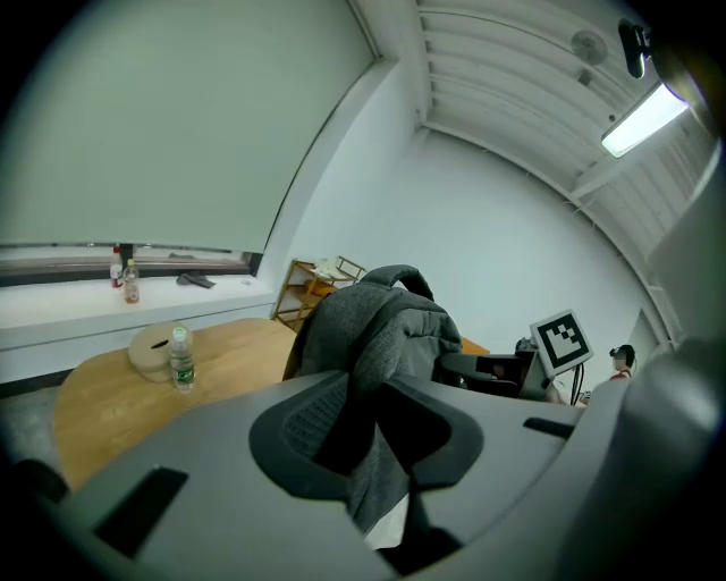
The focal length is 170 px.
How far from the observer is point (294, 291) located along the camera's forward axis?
1.502m

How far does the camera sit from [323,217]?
56.33 inches

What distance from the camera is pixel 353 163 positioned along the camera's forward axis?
1.323 metres

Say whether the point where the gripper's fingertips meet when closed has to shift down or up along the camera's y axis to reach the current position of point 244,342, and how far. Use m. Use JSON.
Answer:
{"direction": "down", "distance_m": 0.201}

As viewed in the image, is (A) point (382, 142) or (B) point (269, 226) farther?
(A) point (382, 142)

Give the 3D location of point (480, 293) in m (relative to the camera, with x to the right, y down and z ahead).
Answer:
(1.401, 0.046, 1.857)

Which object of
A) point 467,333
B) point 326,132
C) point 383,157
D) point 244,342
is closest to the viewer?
point 244,342

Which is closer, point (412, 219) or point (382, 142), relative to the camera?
point (382, 142)

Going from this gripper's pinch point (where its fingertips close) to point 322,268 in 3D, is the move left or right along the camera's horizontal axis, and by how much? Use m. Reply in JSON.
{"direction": "left", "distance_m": 0.367}

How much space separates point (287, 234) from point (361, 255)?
1.205 metres

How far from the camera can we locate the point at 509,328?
174.5 cm

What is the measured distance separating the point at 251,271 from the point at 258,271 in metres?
0.092

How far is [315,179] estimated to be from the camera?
1.149 meters

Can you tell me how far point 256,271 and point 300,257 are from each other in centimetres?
44.4

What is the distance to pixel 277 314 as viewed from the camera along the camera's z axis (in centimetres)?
154.3

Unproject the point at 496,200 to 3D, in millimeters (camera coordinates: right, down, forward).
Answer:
(1627, -1105, 1683)

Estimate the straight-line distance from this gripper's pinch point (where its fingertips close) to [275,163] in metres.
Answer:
1.454

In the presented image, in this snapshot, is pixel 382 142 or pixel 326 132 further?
pixel 382 142

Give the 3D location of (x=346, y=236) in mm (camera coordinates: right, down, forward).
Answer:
(-208, -614, 1936)

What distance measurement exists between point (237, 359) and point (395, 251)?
1995 mm

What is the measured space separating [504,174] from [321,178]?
7.397 feet

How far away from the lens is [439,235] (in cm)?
197.5

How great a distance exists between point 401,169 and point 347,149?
120.2 cm

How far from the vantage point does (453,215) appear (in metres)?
1.895

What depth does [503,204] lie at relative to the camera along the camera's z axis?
65.30 inches

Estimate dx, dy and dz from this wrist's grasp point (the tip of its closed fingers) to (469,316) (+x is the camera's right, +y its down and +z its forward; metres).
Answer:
(1.276, 0.273, 1.807)

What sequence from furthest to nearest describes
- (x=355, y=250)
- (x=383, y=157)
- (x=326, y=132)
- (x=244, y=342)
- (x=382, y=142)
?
(x=355, y=250)
(x=383, y=157)
(x=382, y=142)
(x=326, y=132)
(x=244, y=342)
